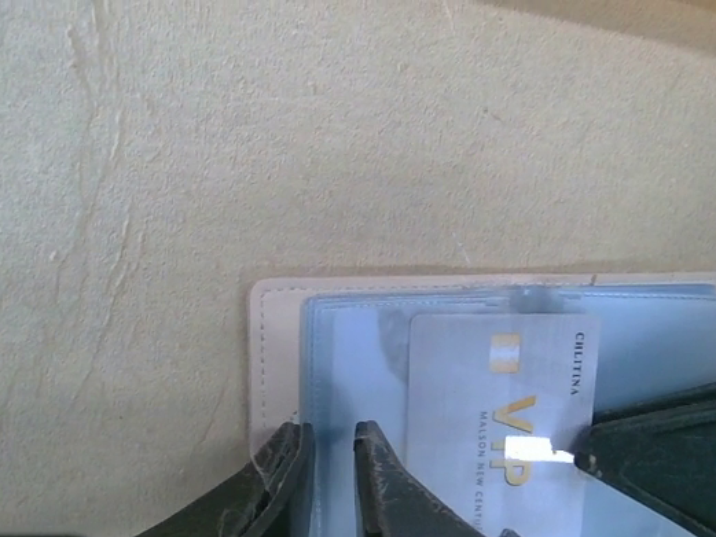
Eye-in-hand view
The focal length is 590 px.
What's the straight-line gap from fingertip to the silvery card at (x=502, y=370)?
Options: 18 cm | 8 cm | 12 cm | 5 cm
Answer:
5 cm
